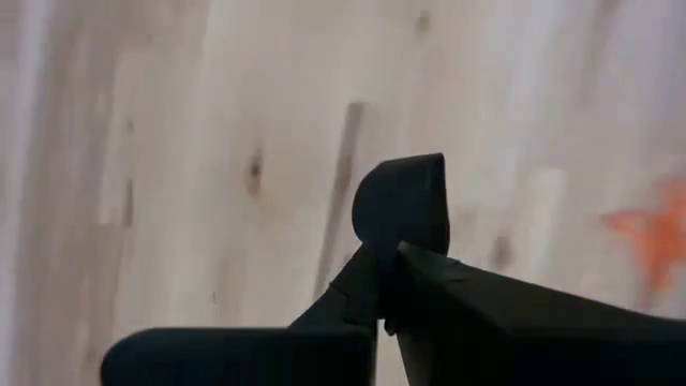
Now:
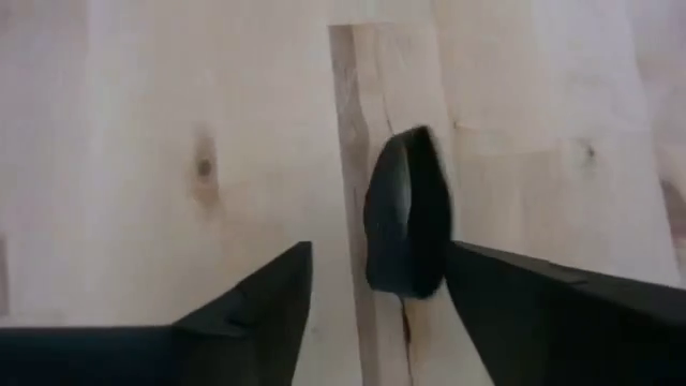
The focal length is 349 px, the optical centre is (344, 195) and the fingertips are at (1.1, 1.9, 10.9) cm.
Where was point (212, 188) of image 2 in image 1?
[257, 184]
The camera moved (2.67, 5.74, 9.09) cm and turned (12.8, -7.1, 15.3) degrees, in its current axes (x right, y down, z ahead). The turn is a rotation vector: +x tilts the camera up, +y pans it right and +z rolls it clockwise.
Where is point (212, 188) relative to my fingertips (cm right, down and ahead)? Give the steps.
Same point in image 1: (257, 184)
Lens distortion: small
Corrected for the turn = (257, 184) rotated by (-12.8, 7.1, -15.3) degrees = (311, 279)
Shift in x = 311 - 212 = 99 px
Pixels from centre = 311 - 344 = -33 px
Depth = (focal length × move right - pixels from centre × move ahead) / shift = (349 × 2.67 - (-33) × 9.09) / 99 = (931.83 - (-299.97)) / 99 = 1231.8 / 99 = 12.4 cm
Right of the camera = (x - centre x) × depth / focal length = (212 - 344) × 12.4 / 349 = -4.7 cm
Down from the camera = (y - centre y) × depth / focal length = (188 - 195) × 12.4 / 349 = -0.2 cm
Offset = (right, down, depth) - fingertips = (-4.7, -0.2, 12.4) - (1.1, 1.9, 10.9) = (-5.8, -2.1, 1.5) cm
Between the fingers? no
